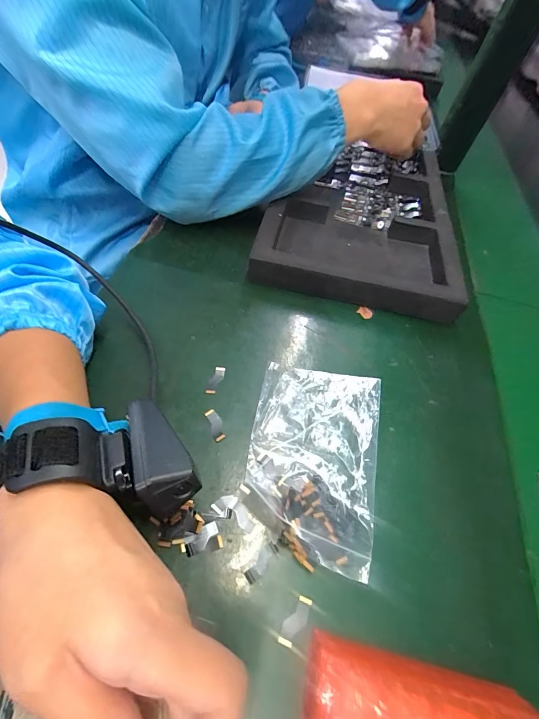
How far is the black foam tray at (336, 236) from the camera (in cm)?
45.9
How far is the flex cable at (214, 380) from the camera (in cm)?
29.4
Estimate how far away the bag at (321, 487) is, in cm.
26.0
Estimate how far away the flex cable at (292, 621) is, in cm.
20.4
